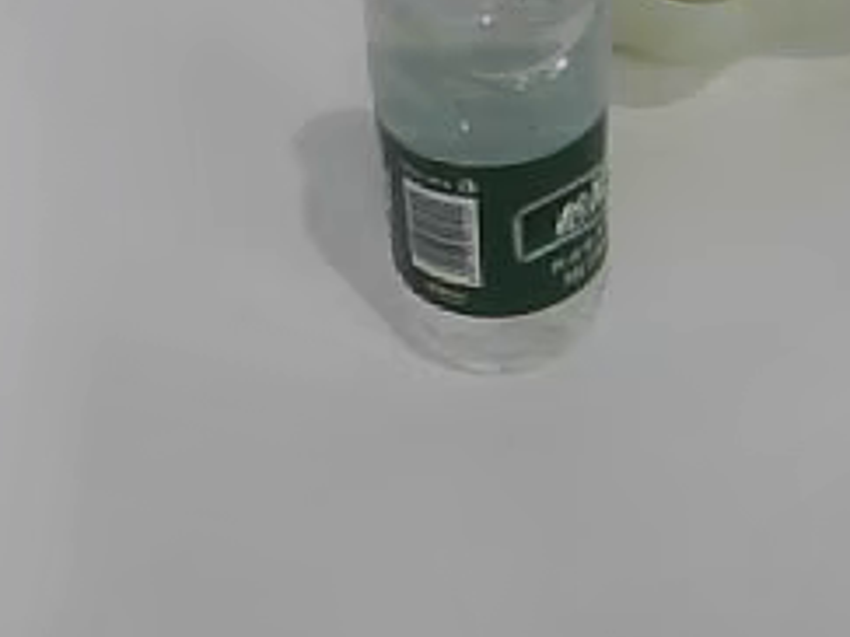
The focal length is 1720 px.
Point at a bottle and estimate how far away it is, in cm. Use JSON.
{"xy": [491, 8], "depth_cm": 39.3}
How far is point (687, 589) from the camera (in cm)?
42.4
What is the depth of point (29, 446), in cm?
46.0
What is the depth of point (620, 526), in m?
0.437
